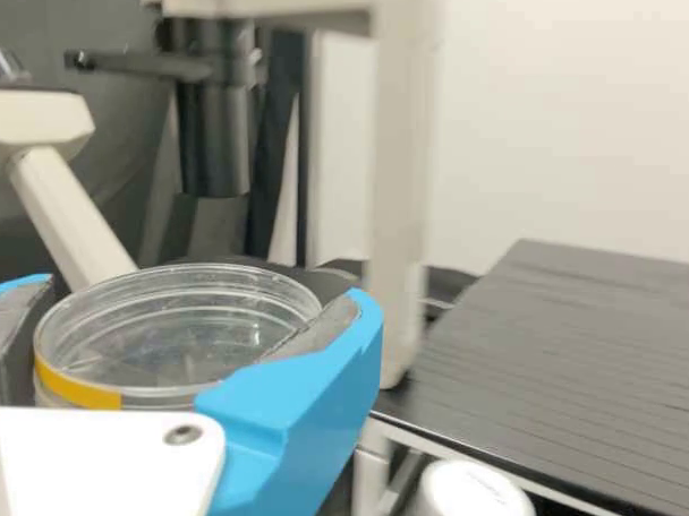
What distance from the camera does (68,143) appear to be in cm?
44.5

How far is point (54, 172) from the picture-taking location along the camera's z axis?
41.5 centimetres

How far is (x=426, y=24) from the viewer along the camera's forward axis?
0.24 metres

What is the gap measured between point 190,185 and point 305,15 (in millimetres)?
134

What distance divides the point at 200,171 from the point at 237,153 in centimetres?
2.7

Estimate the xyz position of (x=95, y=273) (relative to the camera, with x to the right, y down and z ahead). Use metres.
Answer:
(-0.188, 0.012, 0.388)

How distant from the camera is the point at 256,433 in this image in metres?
0.07

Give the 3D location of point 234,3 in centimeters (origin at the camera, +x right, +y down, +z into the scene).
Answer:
(-5.7, -13.2, 26.5)

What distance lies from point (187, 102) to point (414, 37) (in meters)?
0.15

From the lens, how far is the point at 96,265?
391 mm

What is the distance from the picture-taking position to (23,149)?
0.41m

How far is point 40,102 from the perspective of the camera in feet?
1.41

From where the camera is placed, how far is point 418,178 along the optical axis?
0.26 metres

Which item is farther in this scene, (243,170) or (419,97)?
(243,170)

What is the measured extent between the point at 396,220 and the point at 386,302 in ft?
0.16

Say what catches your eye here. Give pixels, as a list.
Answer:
- white cap (469, 499)
